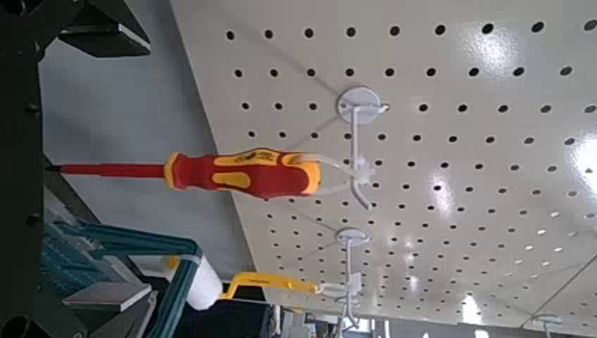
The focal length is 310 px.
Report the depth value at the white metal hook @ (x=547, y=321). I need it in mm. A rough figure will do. Roughly 435 mm.
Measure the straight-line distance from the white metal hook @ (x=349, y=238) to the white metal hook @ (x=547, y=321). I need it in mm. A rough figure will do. Roughly 335 mm in a straight line.
